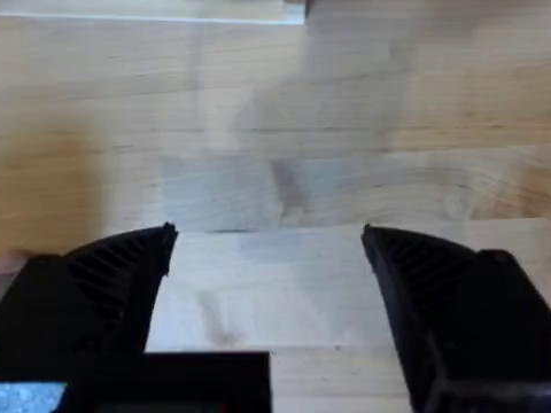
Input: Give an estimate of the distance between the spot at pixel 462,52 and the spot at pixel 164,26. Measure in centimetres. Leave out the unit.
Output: 16.9
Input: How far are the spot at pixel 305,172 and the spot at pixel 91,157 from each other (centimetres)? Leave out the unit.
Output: 13.9
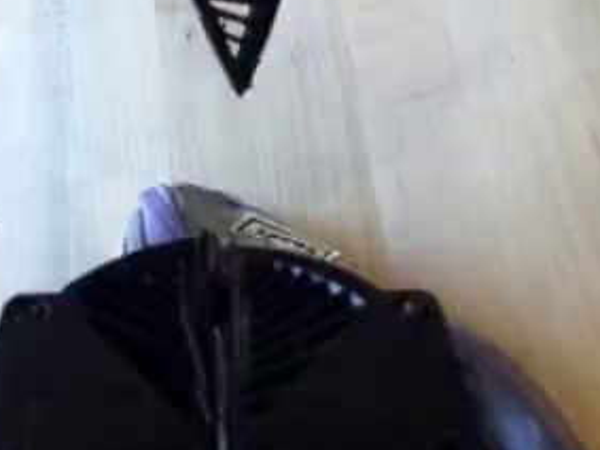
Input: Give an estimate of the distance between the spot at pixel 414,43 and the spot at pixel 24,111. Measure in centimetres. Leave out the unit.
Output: 19.5
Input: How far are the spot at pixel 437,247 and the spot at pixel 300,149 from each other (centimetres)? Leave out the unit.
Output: 7.5
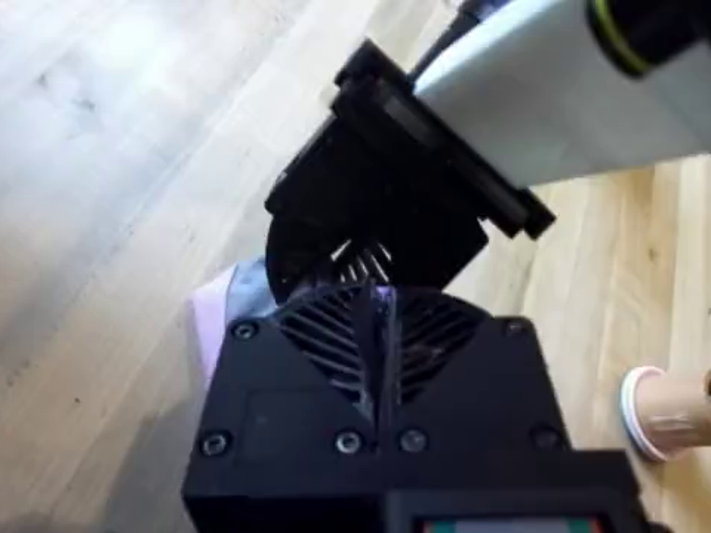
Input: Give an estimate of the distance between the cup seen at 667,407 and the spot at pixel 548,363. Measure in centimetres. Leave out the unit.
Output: 9.7
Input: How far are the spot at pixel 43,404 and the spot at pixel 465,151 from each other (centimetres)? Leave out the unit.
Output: 23.2
